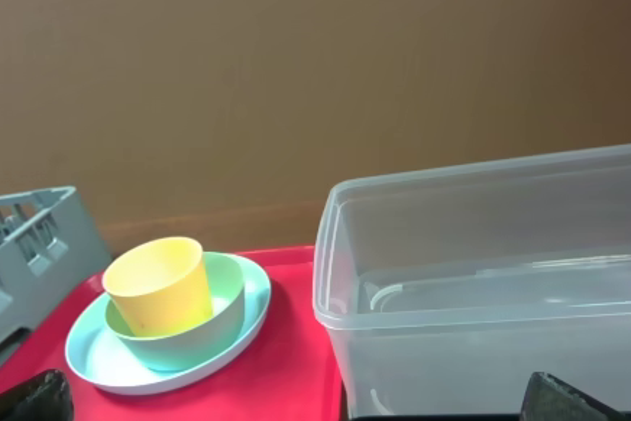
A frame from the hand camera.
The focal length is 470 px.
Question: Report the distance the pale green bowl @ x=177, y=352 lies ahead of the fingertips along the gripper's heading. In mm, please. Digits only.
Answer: 202

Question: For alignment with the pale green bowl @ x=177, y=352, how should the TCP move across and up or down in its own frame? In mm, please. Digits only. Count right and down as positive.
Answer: [-89, 161]

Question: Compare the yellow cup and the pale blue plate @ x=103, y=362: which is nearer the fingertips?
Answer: yellow cup

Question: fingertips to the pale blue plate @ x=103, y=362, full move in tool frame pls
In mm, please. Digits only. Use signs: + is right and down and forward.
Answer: [-165, 203, 238]

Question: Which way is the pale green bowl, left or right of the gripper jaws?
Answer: left

